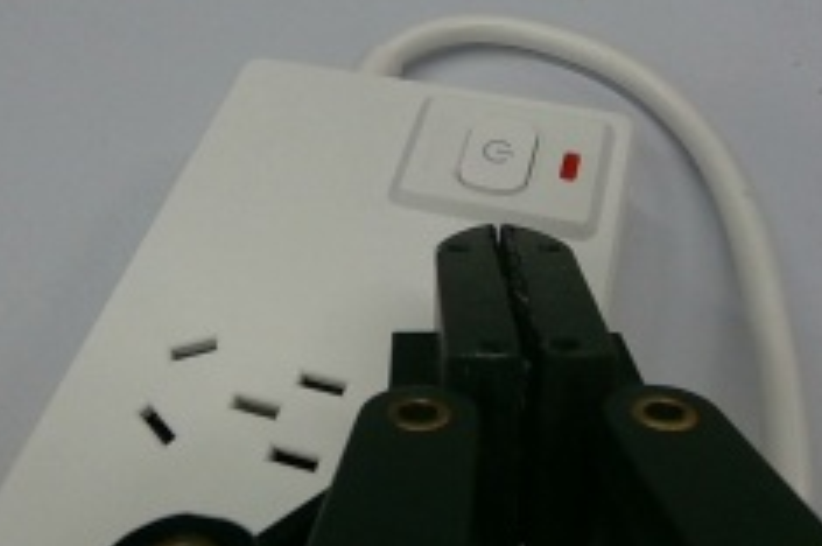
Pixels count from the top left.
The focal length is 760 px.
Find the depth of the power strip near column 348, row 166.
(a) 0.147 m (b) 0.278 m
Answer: a
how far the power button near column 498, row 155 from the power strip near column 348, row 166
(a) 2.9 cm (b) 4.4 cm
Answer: a
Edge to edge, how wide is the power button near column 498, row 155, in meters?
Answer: 0.012 m
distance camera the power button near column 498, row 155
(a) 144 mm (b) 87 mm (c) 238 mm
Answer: a
